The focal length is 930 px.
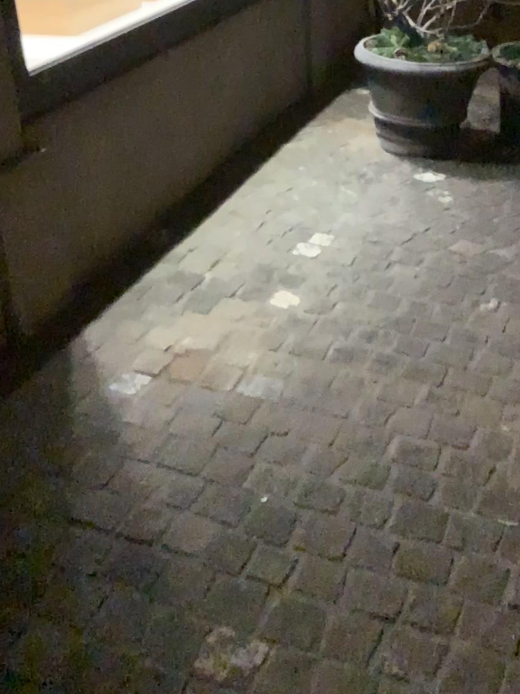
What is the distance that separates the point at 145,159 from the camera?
3.12 metres

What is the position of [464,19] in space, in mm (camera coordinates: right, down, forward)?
(860, -1375, 3802)

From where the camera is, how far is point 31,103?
247 cm

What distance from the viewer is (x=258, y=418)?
7.40ft

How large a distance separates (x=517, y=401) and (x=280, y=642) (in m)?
0.95

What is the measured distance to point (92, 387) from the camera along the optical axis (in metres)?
2.36

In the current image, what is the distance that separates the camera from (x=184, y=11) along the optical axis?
319 centimetres

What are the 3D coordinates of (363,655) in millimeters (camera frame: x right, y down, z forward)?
(182, 534, 1663)

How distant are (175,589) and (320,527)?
0.32 metres

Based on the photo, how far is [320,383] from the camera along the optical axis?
93.8 inches

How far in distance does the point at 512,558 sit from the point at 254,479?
0.57m

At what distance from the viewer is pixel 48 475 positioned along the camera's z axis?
6.78 ft

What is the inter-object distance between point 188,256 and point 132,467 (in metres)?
1.07

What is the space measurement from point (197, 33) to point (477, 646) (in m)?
2.43

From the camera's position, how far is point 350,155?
382 centimetres

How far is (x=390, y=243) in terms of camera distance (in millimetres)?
3092

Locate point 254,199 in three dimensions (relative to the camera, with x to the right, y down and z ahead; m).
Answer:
(-0.02, -0.54, 3.42)
